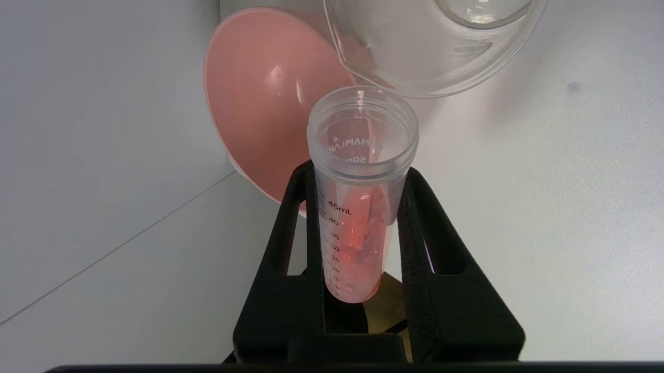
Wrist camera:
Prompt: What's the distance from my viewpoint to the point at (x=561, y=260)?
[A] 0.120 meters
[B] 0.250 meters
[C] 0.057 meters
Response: [B] 0.250 meters

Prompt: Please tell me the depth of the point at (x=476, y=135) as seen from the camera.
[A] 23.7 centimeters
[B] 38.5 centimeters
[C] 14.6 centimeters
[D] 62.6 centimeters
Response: [A] 23.7 centimeters

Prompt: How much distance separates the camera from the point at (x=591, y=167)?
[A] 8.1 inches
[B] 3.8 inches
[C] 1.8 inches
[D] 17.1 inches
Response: [A] 8.1 inches

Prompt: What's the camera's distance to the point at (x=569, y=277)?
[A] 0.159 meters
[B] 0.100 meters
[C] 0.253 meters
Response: [C] 0.253 meters

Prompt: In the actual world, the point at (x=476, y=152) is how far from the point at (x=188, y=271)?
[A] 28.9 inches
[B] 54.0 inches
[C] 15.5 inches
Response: [C] 15.5 inches

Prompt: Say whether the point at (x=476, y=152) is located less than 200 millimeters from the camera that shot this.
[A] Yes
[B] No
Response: [B] No

